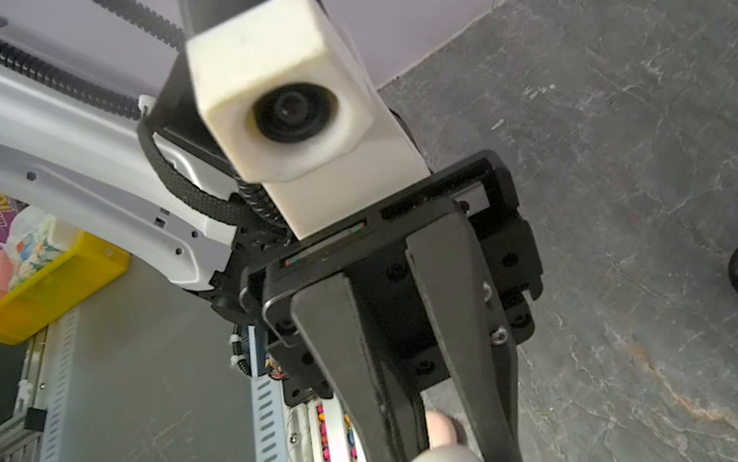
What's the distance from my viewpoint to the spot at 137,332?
I'd estimate 74.5 cm.
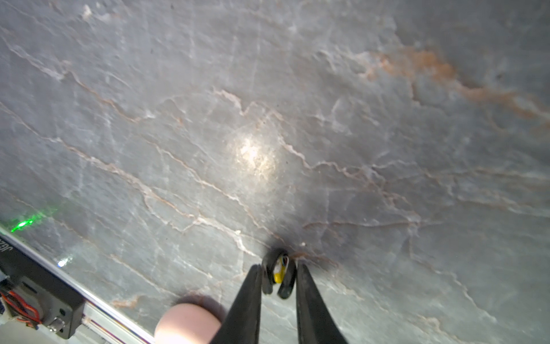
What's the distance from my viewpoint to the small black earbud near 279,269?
I'd estimate 9.4 cm.
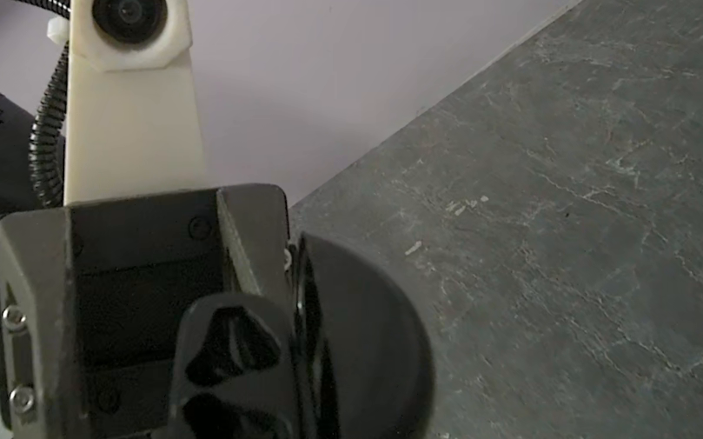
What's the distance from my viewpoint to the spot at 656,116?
I'd estimate 48.1 cm.
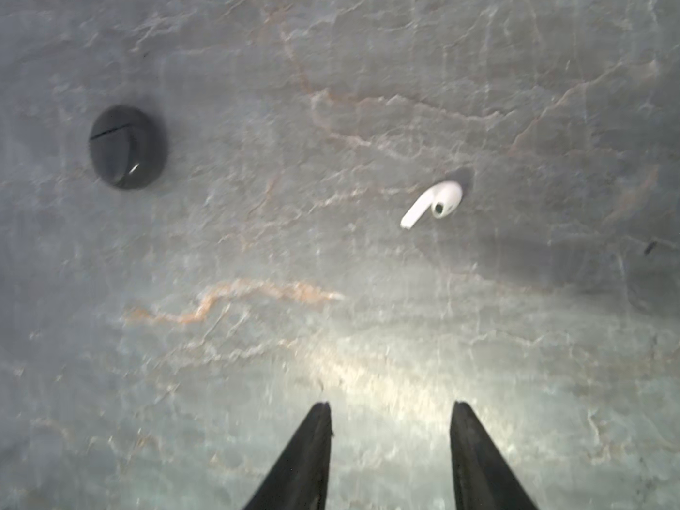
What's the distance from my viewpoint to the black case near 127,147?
I'd estimate 21.5 cm.
